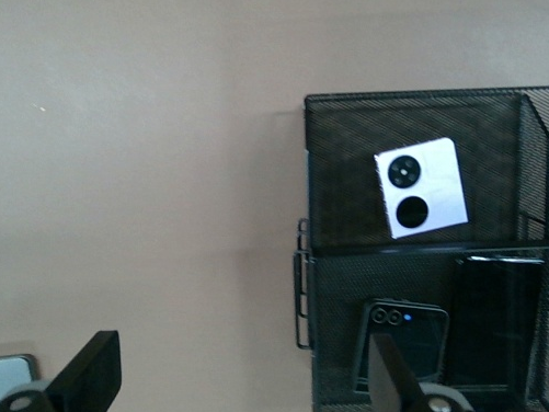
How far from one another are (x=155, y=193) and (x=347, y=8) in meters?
0.299

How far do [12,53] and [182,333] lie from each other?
1.245 ft

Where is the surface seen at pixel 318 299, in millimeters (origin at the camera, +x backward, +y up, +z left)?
(-363, -79, -37)

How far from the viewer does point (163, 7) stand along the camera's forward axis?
45.7cm

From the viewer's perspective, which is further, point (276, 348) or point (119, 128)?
point (276, 348)

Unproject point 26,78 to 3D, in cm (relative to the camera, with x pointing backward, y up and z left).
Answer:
(-47.5, 14.5, 28.2)

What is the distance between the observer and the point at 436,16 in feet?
1.475

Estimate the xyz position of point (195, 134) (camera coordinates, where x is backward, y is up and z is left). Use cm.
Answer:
(-47.9, 8.2, 8.9)

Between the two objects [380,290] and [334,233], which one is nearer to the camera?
[380,290]

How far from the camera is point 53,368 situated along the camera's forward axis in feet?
1.750

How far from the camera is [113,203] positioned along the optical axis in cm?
49.6

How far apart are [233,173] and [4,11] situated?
0.313 m

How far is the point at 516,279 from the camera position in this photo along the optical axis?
0.355 metres

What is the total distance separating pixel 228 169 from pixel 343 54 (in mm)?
181

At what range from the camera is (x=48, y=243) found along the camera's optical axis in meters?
0.506

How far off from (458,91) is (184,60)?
30.3cm

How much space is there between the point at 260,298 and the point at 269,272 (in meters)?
0.034

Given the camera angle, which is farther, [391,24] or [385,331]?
[391,24]

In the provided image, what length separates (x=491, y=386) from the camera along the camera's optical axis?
37.3 centimetres

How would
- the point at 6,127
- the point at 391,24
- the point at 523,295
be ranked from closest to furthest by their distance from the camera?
the point at 523,295 → the point at 391,24 → the point at 6,127

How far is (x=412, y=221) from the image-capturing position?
40.4 centimetres

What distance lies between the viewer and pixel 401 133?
1.543 feet

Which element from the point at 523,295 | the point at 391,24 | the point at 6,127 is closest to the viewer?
the point at 523,295
